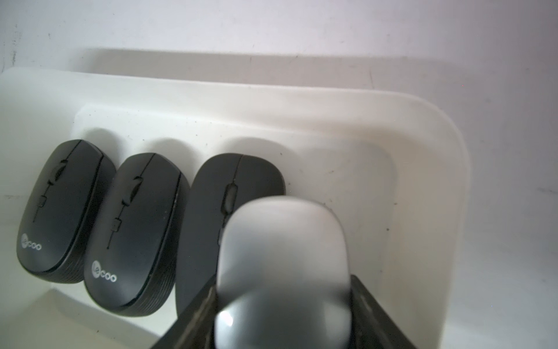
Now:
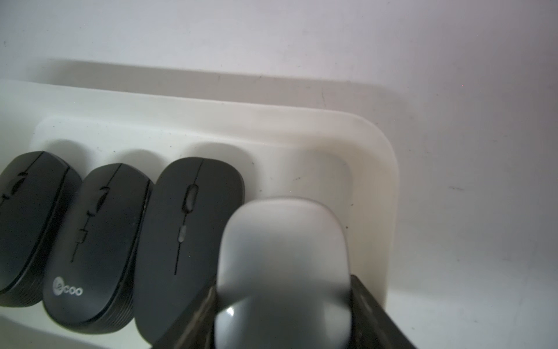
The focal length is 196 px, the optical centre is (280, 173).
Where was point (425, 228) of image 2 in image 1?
[494, 239]
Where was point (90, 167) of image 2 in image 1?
[123, 155]
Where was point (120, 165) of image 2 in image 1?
[153, 155]
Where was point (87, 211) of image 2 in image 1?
[122, 200]
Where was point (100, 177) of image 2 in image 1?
[133, 167]
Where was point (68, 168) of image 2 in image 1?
[102, 157]
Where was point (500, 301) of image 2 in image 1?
out of view
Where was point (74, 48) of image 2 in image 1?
[107, 36]
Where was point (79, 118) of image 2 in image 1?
[112, 107]
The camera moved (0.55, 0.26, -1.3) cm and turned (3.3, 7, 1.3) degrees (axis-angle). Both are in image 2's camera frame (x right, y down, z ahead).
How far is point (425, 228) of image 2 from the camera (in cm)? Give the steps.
Same point in image 1: (494, 239)
Lens distortion: small
With the camera's turn undone = (494, 239) rotated by (-3.3, -7, -1.3) degrees = (452, 239)
Parallax in x = 452 − 425 = 27 px
Pixels from centre = 452 − 280 = 172 px
Depth = (focal length × move right − pixels from centre × move ahead) ÷ parallax = (196 × 0.55 − 172 × (-1.3)) ÷ 27 = (107.8 − (-223.6)) ÷ 27 = 331.4 ÷ 27 = 12.3 cm
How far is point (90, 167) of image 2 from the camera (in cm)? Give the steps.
Same point in image 1: (123, 155)
Lens distortion: small
With the camera's turn undone = (123, 155) rotated by (-3.3, -7, -1.3) degrees = (80, 169)
Parallax in x = 80 − 90 = -10 px
Pixels from centre = 80 − 280 = -200 px
Depth = (focal length × move right − pixels from centre × move ahead) ÷ parallax = (196 × 0.55 − (-200) × (-1.3)) ÷ (-10) = (107.8 − 260) ÷ (-10) = -152.2 ÷ (-10) = 15.2 cm
